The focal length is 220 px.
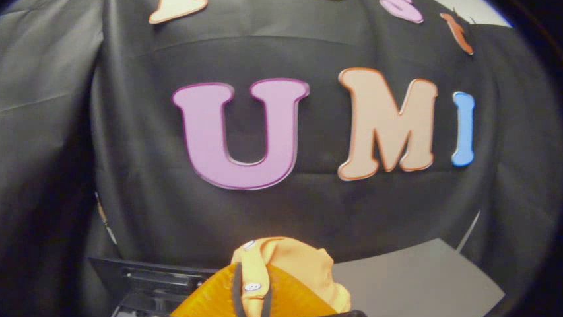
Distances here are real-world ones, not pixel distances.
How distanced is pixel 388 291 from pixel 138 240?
0.639 metres

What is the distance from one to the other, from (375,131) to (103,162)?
0.651m

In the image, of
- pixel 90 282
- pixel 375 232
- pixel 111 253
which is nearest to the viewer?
pixel 90 282

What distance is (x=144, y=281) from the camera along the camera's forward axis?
0.273m

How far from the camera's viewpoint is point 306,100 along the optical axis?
0.468 m

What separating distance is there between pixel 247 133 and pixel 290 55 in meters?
0.231

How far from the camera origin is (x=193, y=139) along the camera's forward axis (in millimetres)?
485

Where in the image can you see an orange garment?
[299, 273]

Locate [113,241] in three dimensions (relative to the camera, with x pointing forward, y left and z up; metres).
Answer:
(0.413, 0.452, -0.252)

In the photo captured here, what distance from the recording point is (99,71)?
0.348m

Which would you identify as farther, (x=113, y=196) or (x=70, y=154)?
(x=113, y=196)

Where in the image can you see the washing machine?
(138, 306)

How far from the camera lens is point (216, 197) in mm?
525

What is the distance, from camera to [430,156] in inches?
20.58

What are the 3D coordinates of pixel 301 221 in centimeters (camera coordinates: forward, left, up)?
(55.3, -5.8, -19.1)

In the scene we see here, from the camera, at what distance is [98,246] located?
364mm

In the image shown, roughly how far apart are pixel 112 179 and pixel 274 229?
1.474ft

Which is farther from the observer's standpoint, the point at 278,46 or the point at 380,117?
the point at 380,117

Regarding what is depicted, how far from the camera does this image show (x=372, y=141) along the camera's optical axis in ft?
1.597
